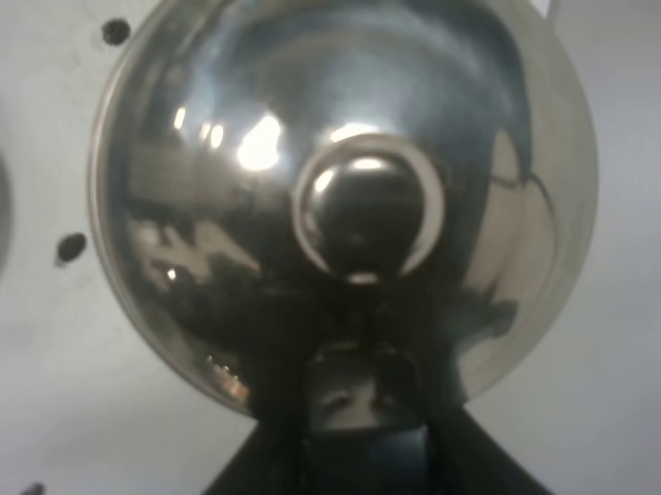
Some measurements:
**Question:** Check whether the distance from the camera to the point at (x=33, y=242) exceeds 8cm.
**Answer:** Yes

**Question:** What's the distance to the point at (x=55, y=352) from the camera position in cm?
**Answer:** 20.7cm

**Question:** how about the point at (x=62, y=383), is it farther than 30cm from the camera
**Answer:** No

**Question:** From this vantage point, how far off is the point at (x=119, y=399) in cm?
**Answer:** 22.5cm

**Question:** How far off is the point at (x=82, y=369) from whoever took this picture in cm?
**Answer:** 21.4cm

